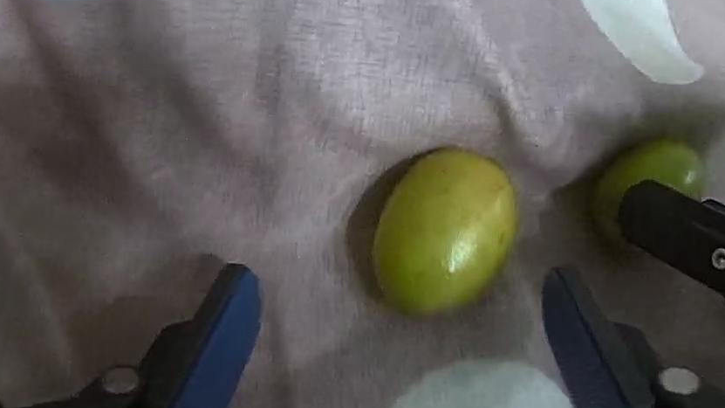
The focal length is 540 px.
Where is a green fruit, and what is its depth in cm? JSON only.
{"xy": [444, 236], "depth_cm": 12.0}
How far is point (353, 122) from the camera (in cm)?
12.7
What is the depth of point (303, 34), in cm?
11.6
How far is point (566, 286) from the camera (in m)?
0.103
